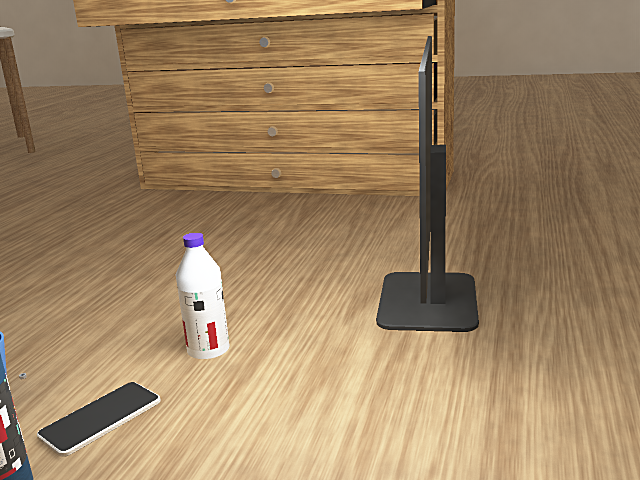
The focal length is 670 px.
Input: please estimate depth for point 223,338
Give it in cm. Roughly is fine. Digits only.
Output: 107
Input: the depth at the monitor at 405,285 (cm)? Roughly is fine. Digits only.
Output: 125
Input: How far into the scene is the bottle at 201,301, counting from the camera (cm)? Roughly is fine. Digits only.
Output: 103
